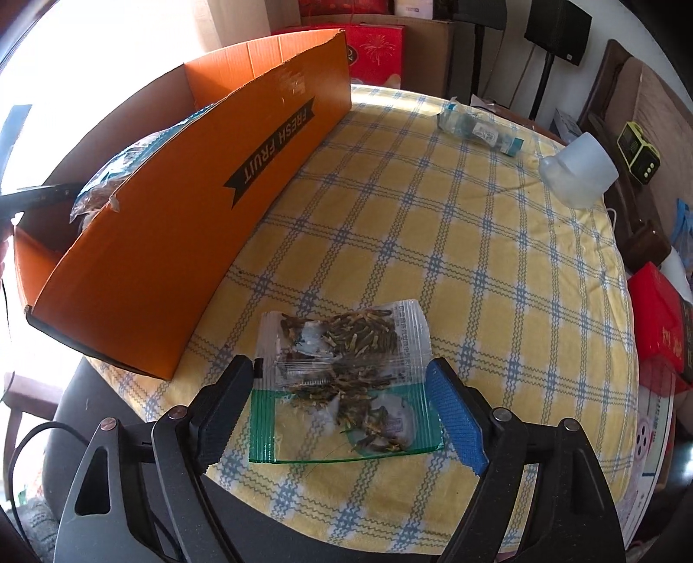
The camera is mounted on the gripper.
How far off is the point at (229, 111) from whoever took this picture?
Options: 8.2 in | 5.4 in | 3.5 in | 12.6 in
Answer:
3.5 in
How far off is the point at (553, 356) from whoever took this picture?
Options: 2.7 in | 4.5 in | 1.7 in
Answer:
4.5 in
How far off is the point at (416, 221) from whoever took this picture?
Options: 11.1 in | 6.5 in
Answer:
6.5 in
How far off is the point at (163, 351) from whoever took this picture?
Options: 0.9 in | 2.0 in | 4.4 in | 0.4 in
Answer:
4.4 in
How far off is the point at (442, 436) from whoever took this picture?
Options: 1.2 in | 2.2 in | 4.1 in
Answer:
4.1 in
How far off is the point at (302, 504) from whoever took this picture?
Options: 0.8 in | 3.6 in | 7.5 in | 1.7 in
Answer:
3.6 in
